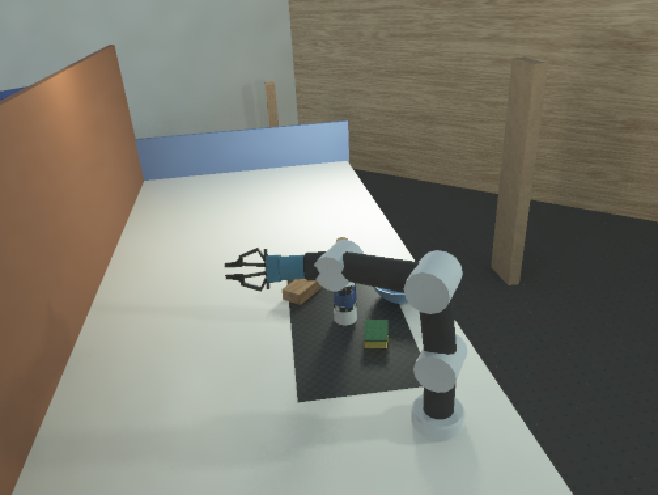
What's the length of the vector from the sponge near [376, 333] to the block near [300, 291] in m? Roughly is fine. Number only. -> 0.3
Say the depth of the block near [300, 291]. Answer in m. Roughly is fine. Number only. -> 1.5
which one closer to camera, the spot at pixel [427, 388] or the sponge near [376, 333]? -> spot at pixel [427, 388]
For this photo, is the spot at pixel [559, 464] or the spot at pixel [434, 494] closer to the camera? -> spot at pixel [434, 494]
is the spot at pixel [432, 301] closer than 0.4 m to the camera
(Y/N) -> N.
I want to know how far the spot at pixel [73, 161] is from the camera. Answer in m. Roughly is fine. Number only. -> 1.5
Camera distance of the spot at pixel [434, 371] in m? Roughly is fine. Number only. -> 0.9
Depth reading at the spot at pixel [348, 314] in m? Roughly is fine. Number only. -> 1.4
